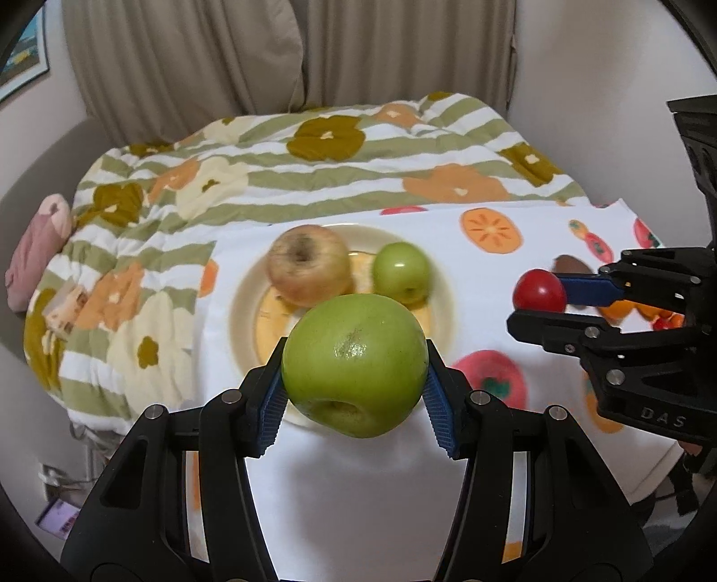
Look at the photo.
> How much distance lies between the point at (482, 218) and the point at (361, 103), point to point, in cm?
107.2 centimetres
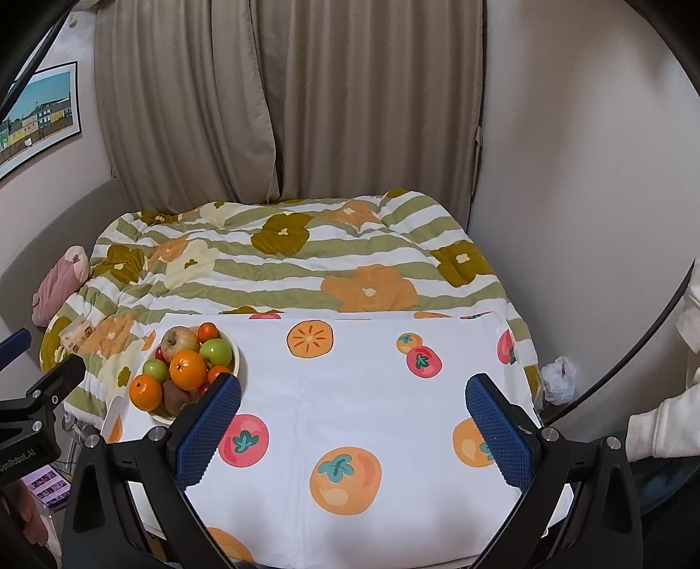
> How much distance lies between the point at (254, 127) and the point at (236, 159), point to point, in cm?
21.6 centimetres
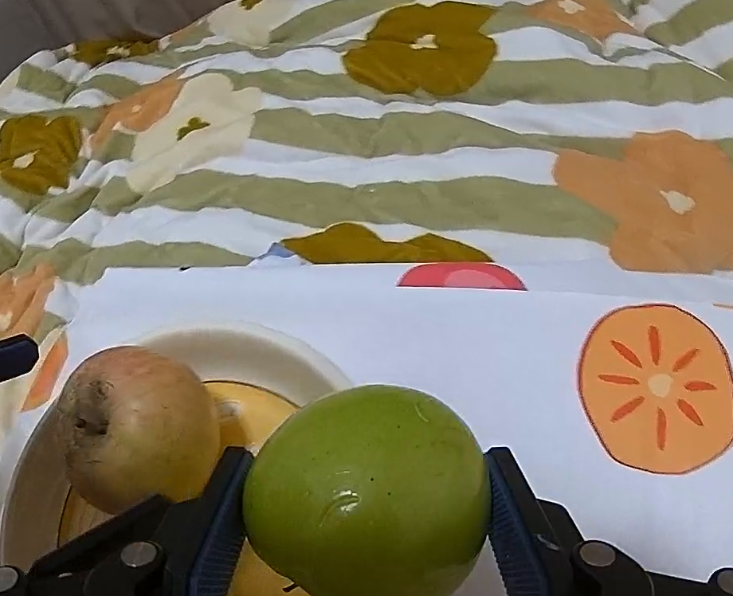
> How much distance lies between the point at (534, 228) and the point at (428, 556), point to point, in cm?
43.3 centimetres
